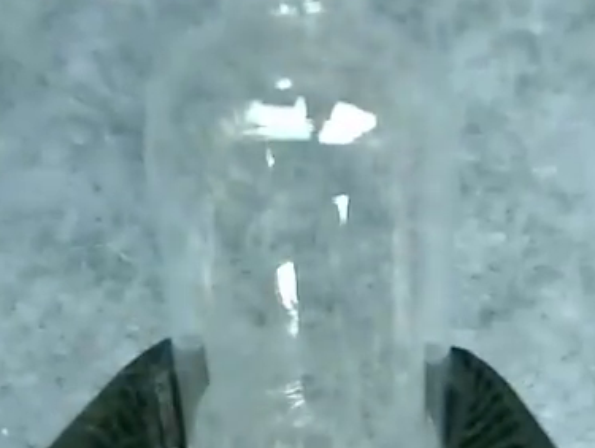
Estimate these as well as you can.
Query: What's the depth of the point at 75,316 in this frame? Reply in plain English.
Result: The image puts the point at 75,316 at a depth of 13.8 cm.
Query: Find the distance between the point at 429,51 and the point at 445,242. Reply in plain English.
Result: The point at 429,51 and the point at 445,242 sit about 3.3 cm from each other.
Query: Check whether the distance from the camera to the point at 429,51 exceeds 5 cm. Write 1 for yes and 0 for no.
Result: 1
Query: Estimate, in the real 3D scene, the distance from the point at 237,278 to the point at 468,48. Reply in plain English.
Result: In the real scene, the point at 237,278 and the point at 468,48 are separated by 5.4 cm, point to point.
